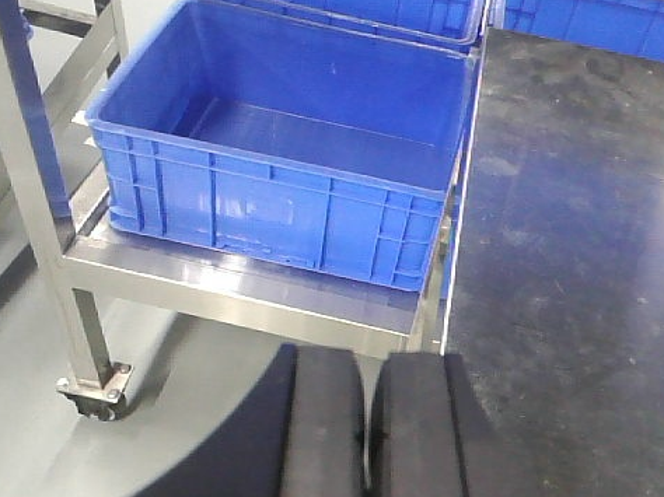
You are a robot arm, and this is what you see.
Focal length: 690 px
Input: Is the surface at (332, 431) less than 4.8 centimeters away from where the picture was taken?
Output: no
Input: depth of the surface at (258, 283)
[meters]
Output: approximately 0.857 meters
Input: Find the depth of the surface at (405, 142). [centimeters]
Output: approximately 108.7 centimeters
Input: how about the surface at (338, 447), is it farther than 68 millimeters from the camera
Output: yes
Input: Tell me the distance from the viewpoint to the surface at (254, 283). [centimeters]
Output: approximately 85.6 centimeters
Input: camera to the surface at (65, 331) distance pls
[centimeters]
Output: approximately 98.8 centimeters
